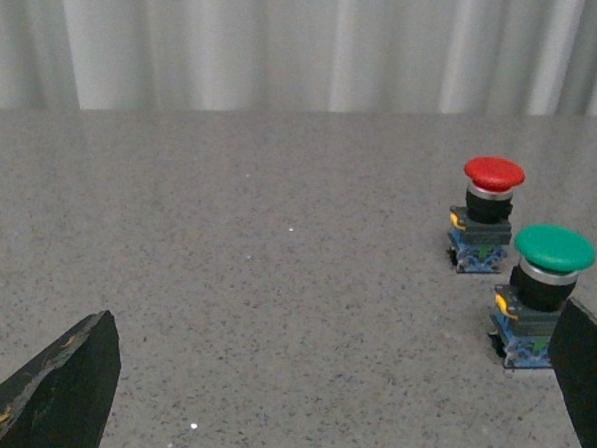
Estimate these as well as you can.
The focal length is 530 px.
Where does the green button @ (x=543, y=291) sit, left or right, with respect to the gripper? Right.
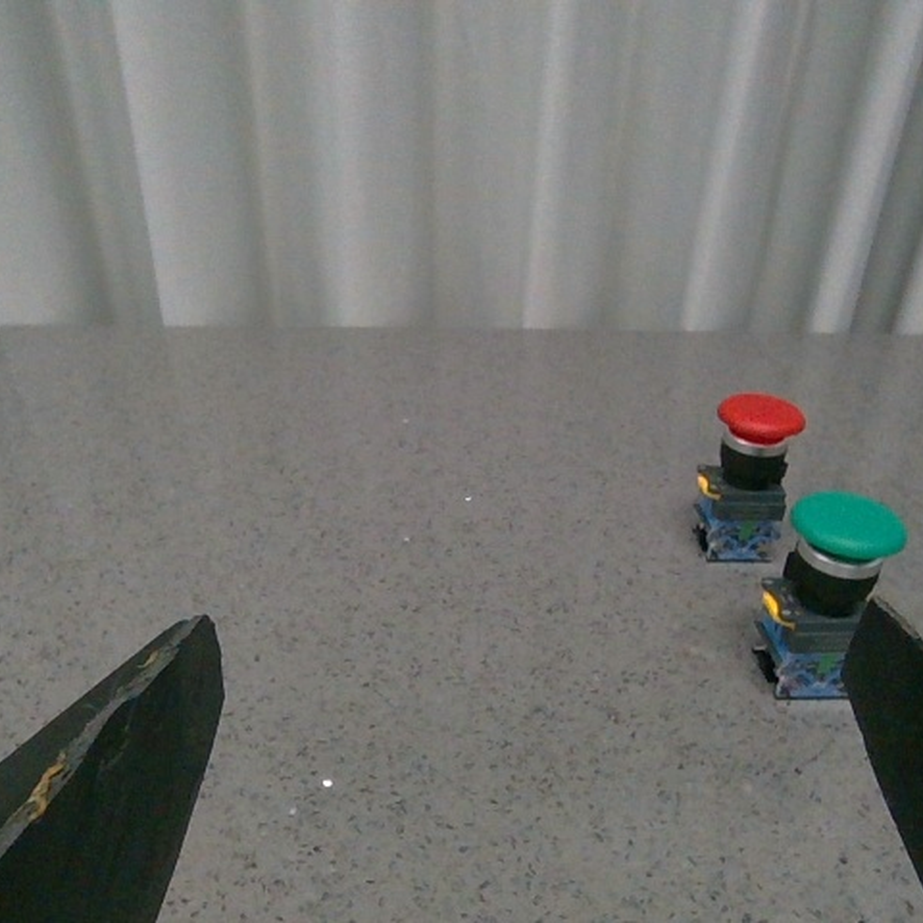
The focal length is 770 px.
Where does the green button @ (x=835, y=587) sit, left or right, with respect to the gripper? Right.
